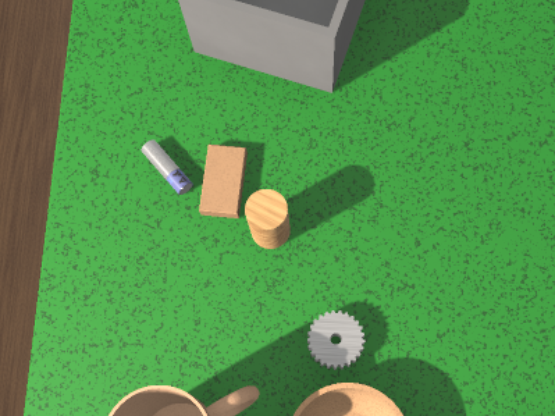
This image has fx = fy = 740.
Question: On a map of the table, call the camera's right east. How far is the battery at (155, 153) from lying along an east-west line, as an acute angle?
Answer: 50 degrees.

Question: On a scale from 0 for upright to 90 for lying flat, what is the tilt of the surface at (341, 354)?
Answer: 90 degrees.

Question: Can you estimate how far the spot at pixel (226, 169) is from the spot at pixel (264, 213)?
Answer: 7.4 centimetres.

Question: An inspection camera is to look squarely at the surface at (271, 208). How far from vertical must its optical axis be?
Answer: 0 degrees.

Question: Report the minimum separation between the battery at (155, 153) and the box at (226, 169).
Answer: 0.9 centimetres.

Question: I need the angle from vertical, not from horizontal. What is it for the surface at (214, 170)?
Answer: 90 degrees.

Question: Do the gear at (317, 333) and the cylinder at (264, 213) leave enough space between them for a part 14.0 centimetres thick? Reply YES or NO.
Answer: NO.

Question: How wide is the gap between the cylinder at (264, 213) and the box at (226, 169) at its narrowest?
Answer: 1.2 centimetres.

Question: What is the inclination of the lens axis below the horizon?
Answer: 72 degrees.

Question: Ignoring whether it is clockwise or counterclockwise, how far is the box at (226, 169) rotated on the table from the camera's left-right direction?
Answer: 84 degrees.

